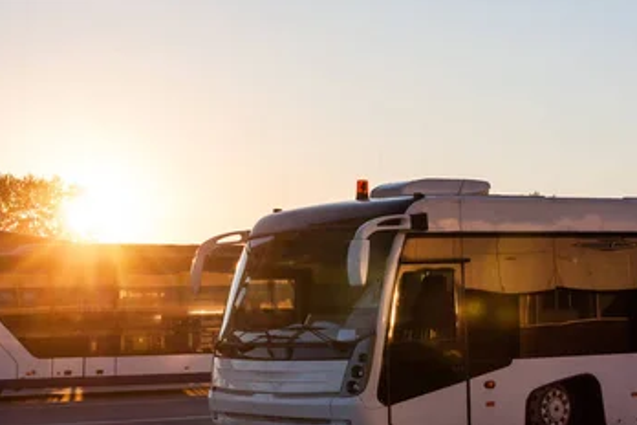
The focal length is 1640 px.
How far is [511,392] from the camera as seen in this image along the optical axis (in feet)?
56.5

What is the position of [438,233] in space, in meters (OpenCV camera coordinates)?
(1.23, 0.22, 16.96)

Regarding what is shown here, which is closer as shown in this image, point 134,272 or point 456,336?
point 456,336

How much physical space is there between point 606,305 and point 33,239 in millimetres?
63431

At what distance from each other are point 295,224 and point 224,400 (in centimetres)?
203

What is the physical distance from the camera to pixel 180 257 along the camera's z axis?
3360cm

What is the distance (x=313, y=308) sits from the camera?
54.8 ft

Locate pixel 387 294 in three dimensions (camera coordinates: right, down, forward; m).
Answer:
(0.68, 0.81, 16.33)

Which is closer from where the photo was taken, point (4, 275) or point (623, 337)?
point (623, 337)

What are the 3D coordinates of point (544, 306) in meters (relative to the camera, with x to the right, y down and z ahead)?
(2.40, 1.00, 17.61)

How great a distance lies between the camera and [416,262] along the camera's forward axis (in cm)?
1666

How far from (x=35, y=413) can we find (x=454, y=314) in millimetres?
11624

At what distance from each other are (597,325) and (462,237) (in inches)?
78.1

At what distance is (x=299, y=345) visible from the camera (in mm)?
16504

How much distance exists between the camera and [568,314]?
17806mm

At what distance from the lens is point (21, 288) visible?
3129 cm

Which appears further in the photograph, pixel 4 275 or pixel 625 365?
pixel 4 275

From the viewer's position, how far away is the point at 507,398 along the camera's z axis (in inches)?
676

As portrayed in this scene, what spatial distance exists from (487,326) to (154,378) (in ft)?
54.0

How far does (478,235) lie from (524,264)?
0.69 m

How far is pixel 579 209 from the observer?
18357mm
